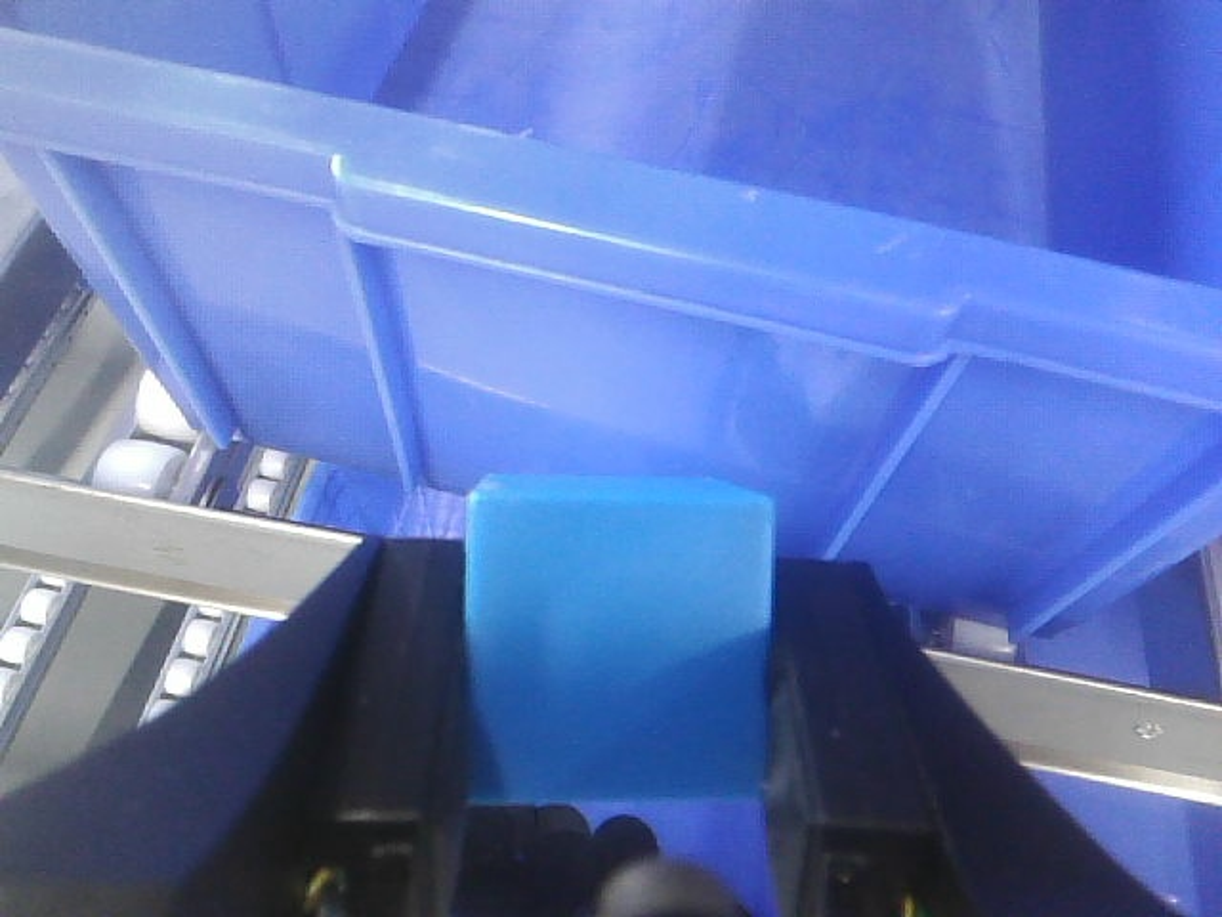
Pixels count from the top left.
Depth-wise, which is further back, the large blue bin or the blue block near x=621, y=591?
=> large blue bin
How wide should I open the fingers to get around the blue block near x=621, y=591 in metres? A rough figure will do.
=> 0.03
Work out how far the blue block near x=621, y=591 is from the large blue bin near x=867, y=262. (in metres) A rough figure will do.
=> 0.10
